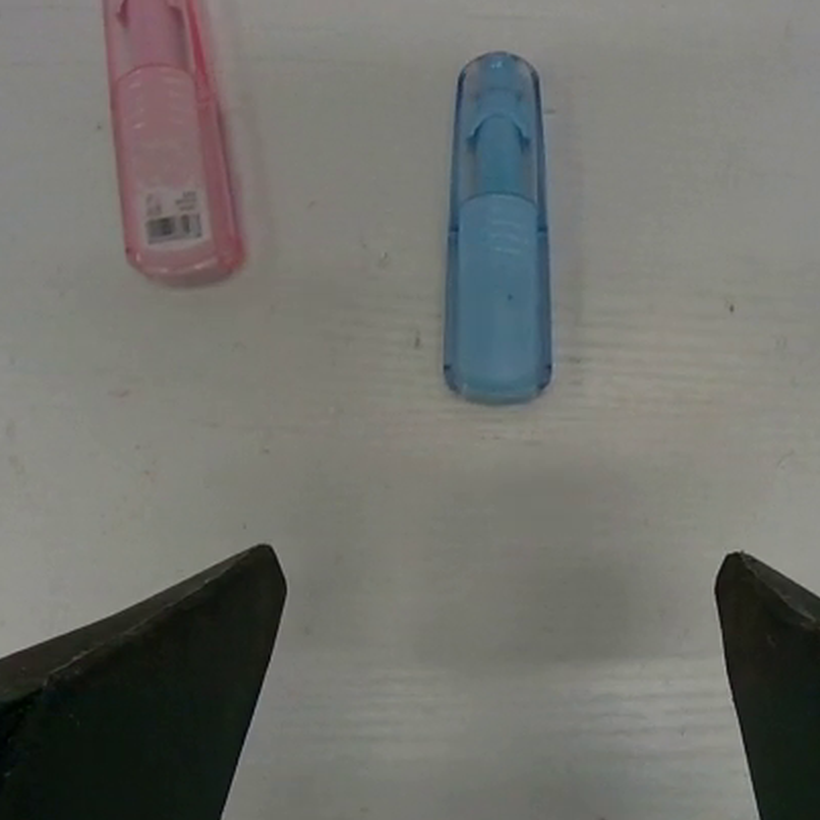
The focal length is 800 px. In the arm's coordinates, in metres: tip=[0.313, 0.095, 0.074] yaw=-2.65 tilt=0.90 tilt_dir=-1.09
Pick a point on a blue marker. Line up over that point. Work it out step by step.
Blue marker: pixel (495, 230)
Where the gripper would land: (505, 550)
Offset right in the picture ≈ -0.003 m
Offset up in the picture ≈ 0.079 m
Picture right, in the arm's axes = (cos(yaw), sin(yaw)) = (cos(-2.65), sin(-2.65)) = (-0.882, -0.472)
Picture up, in the arm's axes = (-sin(yaw), cos(yaw)) = (0.472, -0.882)
Move = offset right * picture right + offset up * picture up = -0.003 * (-0.882, -0.472) + 0.079 * (0.472, -0.882) = (0.040, -0.068) m
Target = tip + move = (0.313, 0.095) + (0.040, -0.068) = (0.353, 0.027) m
Length of the move = sqrt(0.040^2 + (-0.068)^2) = 0.079 m
Lined up before the move (within 0.02 m)? 0.079 >= 0.02, so no
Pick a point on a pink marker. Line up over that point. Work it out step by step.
Pink marker: pixel (165, 137)
Where the gripper would land: (505, 550)
Offset right in the picture ≈ -0.083 m
Offset up in the picture ≈ 0.100 m
Picture right, in the arm's axes = (cos(yaw), sin(yaw)) = (cos(-2.65), sin(-2.65)) = (-0.882, -0.472)
Picture up, in the arm's axes = (-sin(yaw), cos(yaw)) = (0.472, -0.882)
Move = offset right * picture right + offset up * picture up = -0.083 * (-0.882, -0.472) + 0.100 * (0.472, -0.882) = (0.120, -0.049) m
Target = tip + move = (0.313, 0.095) + (0.120, -0.049) = (0.433, 0.046) m
Length of the move = sqrt(0.120^2 + (-0.049)^2) = 0.130 m
Lined up before the move (within 0.02 m)? 0.130 >= 0.02, so no
